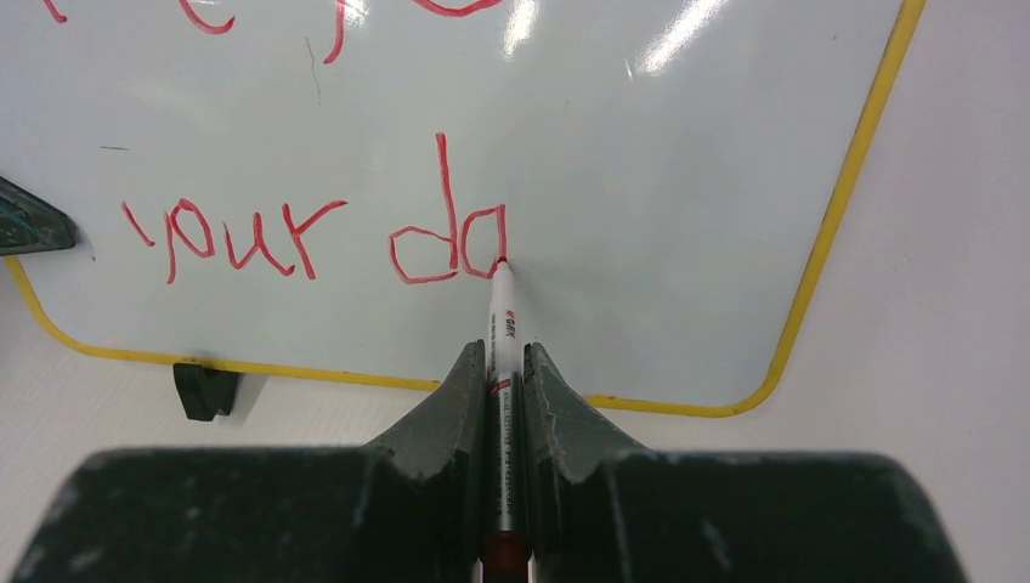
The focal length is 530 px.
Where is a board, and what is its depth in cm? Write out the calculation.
Position in the image: (298, 157)
Opposite edges: (57, 207), (843, 207)
Span in the image = 843 - 57 = 786 px
Actual span ≈ 31.3 cm
Distance = focal length * actual span / span in the image = 530 * 31.3 / 786 = 21.1 cm
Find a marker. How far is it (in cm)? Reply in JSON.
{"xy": [505, 543], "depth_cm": 8.3}
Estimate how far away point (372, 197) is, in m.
0.203
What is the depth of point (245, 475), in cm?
3.4
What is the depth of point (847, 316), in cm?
28.7
